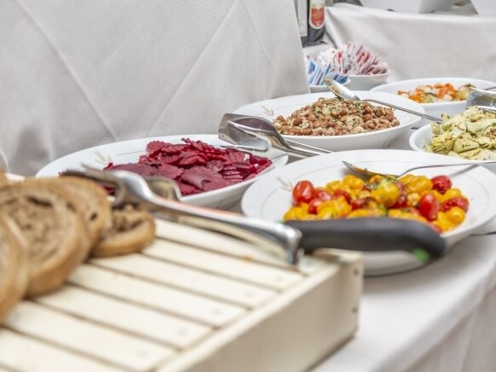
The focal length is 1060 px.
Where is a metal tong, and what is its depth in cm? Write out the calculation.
Location: (197, 214)
Opposite edges: (66, 171), (299, 248)
Span in pixels = √((299 - 66)² + (248 - 171)²) = 245 px
True span ≈ 20.3 cm
Depth = focal length · true span / span in pixels = 1060 · 20.3 / 245 = 87.8 cm
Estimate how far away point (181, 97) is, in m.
1.365
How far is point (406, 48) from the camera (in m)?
2.053
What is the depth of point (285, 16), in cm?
155.4
